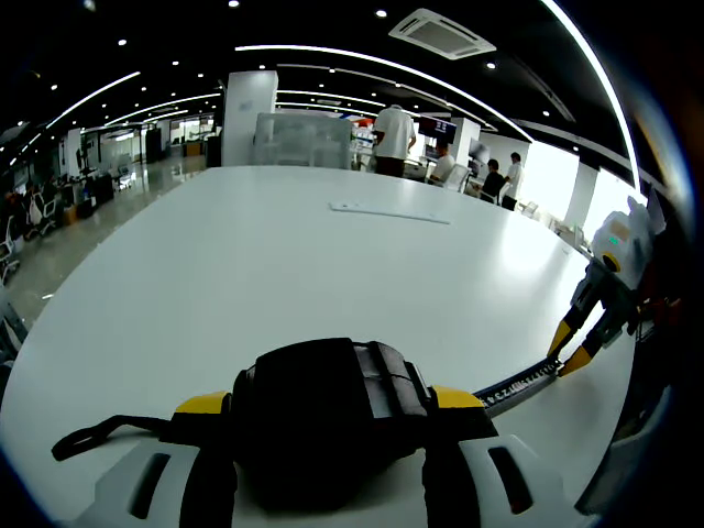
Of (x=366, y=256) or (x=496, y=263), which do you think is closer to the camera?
(x=366, y=256)

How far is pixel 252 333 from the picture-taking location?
0.566ft

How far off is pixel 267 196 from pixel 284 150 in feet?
2.36

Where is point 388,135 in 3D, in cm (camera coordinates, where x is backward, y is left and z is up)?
(-215.0, -51.9, 154.0)

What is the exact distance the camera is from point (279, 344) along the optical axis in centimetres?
16.9

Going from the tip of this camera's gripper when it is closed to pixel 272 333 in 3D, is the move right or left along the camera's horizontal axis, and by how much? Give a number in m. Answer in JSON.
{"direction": "left", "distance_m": 0.057}

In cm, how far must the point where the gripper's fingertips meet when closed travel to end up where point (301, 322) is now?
8.5

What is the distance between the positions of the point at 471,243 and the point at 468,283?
0.507 feet

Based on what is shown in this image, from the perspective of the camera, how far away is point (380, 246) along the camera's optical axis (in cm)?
31.7

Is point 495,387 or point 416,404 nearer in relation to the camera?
point 416,404

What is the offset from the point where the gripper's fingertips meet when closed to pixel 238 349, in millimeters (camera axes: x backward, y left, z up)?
(-43, 81, 6)

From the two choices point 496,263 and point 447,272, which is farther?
point 496,263

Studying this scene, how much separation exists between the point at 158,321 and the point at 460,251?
413mm

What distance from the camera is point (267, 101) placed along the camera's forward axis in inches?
124.25

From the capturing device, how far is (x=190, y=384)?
0.13 metres

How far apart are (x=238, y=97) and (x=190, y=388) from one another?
470.2cm

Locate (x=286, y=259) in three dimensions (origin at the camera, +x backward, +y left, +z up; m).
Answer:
(-0.265, 0.063, 0.023)

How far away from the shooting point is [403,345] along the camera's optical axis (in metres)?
0.18

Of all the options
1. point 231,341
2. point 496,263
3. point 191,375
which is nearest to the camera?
point 191,375

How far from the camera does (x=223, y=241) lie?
0.927 feet

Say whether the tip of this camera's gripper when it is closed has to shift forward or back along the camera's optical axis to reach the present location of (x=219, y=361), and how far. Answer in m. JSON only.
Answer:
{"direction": "forward", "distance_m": 0.031}

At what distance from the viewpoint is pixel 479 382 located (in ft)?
0.50

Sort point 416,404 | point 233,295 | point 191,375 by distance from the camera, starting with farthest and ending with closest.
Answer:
point 233,295
point 191,375
point 416,404

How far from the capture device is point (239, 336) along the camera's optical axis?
0.554 feet

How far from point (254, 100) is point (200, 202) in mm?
4228

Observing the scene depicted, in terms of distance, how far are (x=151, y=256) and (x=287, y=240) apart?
193mm

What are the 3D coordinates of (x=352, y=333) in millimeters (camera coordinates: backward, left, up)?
(-187, -10, -45)
